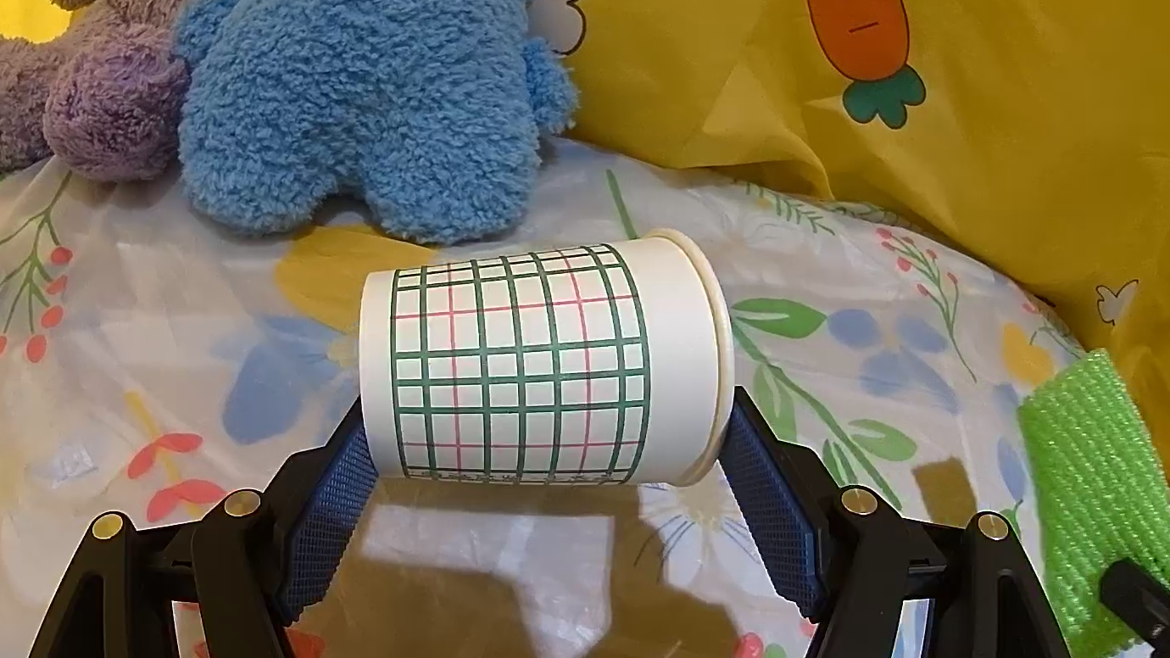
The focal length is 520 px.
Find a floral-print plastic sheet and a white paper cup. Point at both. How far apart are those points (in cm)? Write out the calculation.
Floral-print plastic sheet: at (507, 656), depth ≈ 10.7 cm
White paper cup: at (587, 362), depth ≈ 10.1 cm
Difference across the image ≈ 8.5 cm
Depth difference = 10.7 − 10.1 = 0.6 cm
Total distance = √(difference across the image² + depth difference²) = √(8.5² + 0.6²) = 8.5 cm
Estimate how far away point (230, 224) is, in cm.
18.2
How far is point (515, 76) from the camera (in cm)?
22.4
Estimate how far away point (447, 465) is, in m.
0.101
